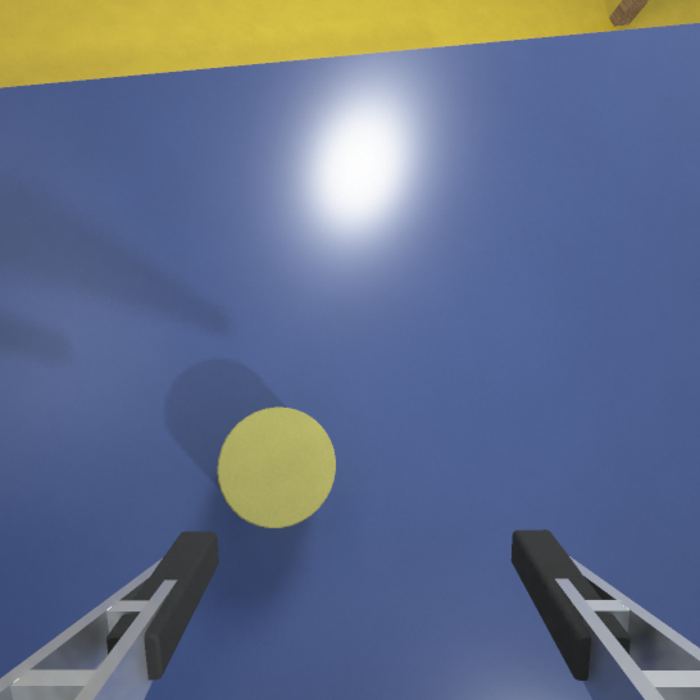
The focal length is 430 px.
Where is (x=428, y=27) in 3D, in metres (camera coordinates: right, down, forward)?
(0.234, -0.960, 1.281)

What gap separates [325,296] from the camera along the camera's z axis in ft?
0.715

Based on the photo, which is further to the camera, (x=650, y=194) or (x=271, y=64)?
(x=650, y=194)

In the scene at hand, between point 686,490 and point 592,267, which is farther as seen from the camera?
point 592,267

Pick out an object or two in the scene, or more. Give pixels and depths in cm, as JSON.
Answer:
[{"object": "cylinder", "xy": [276, 467], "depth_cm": 15.9}]

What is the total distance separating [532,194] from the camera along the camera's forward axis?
26.9 centimetres

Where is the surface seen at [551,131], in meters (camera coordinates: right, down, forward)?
(0.136, -0.147, 0.289)

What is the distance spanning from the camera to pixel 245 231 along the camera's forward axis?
0.219 metres

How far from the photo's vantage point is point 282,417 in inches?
6.47

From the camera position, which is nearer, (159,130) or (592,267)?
(159,130)

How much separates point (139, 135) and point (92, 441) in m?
0.155

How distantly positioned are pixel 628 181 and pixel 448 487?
0.246 metres

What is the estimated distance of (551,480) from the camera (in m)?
0.215

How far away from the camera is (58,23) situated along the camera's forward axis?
100.9 centimetres

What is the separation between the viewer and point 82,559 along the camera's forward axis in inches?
6.46

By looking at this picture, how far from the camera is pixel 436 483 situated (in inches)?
7.95

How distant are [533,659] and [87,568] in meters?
0.189

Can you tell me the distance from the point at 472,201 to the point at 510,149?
0.054m
